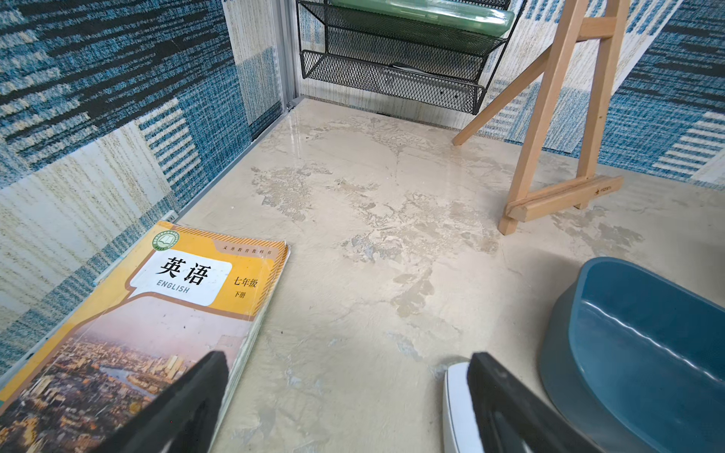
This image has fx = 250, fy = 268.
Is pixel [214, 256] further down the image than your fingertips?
No.
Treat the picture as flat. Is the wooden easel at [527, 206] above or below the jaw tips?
The wooden easel at [527, 206] appears above the jaw tips in the picture.
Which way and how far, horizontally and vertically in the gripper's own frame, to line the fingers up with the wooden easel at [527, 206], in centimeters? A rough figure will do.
The in-plane displacement from the gripper axis to the wooden easel at [527, 206] amounts to 22 centimeters to the right and 4 centimeters down.
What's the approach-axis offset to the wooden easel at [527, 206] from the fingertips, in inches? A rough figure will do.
The approach depth from the fingertips to the wooden easel at [527, 206] is about 9 inches.
